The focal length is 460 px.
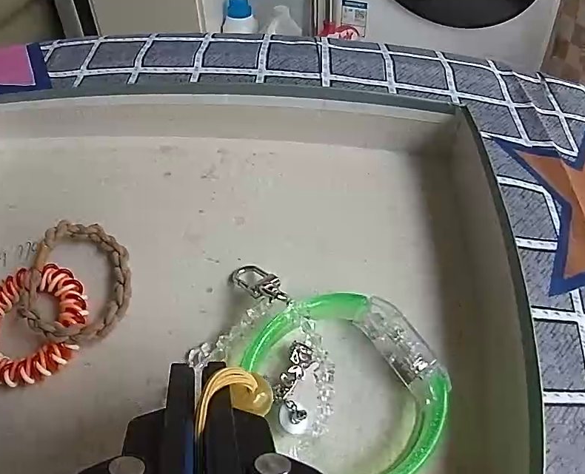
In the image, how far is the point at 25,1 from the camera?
0.775 m

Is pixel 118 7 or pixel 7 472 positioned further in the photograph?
pixel 118 7

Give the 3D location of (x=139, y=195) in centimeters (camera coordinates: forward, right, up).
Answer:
(21.3, -7.4, 2.1)

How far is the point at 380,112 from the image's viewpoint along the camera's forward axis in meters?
0.222

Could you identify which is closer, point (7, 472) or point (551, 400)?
point (7, 472)

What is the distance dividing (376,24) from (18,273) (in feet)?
3.739

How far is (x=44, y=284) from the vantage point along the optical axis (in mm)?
167

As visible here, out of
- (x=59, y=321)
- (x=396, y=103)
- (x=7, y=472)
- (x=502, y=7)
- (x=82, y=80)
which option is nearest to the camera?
(x=7, y=472)

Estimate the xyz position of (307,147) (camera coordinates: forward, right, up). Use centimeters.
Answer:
(23.7, 0.9, 4.7)

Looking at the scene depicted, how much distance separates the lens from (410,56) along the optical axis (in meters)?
0.302

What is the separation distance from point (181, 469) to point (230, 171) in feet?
0.551

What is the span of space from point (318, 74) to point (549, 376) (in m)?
0.219

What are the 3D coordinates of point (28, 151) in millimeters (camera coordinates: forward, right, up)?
(235, -154, 53)

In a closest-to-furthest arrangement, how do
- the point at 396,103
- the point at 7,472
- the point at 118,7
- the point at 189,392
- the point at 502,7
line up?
the point at 189,392
the point at 7,472
the point at 396,103
the point at 118,7
the point at 502,7

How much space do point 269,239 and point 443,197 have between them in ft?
0.302

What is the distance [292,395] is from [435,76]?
0.777 ft

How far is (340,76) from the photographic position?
28.3 centimetres

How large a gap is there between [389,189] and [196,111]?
0.345 feet

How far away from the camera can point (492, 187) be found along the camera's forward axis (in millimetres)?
185

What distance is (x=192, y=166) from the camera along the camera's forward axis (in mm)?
226

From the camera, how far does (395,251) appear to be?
20.0cm

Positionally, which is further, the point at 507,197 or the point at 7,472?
the point at 507,197

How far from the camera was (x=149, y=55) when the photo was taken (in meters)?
0.297
